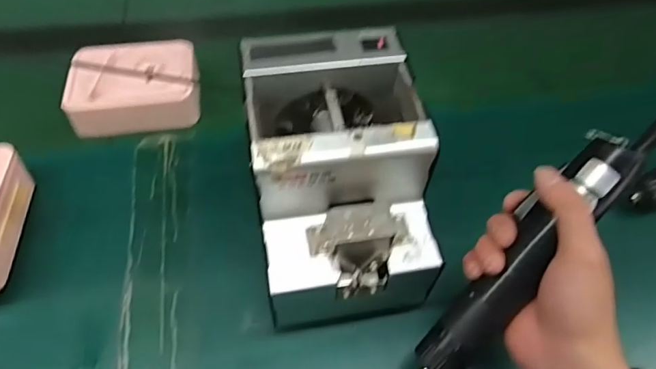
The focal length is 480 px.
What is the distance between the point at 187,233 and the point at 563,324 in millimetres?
309

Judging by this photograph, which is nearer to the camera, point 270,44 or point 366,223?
point 366,223

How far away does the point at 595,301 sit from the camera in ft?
0.93

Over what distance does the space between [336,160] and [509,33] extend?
439 mm

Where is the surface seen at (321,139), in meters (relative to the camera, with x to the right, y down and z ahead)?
(-0.004, -0.029, 0.314)

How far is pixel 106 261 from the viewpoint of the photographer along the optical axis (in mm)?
424

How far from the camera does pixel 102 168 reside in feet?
1.57

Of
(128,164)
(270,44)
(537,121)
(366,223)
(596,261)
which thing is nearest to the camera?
(596,261)

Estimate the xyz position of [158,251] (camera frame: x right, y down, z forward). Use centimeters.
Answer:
(-14.8, 5.8, 42.9)

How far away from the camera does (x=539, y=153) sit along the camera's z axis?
0.57 metres

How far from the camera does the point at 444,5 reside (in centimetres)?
70.6

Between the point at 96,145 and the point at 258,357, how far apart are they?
0.28 meters

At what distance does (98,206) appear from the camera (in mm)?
453

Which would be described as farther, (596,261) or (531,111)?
(531,111)

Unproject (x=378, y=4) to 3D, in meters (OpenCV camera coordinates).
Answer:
(0.076, -0.270, 0.713)

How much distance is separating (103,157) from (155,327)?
0.19 metres

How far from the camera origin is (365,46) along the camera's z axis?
366 millimetres

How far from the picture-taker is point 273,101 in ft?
1.22

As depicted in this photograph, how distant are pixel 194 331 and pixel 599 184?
31.5 cm

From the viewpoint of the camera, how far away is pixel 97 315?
15.59 inches

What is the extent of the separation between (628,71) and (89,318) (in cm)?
54.1

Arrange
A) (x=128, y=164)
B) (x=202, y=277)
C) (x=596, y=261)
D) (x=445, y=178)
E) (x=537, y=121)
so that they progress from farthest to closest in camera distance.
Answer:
(x=445, y=178), (x=537, y=121), (x=128, y=164), (x=202, y=277), (x=596, y=261)

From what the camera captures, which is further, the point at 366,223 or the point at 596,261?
the point at 366,223
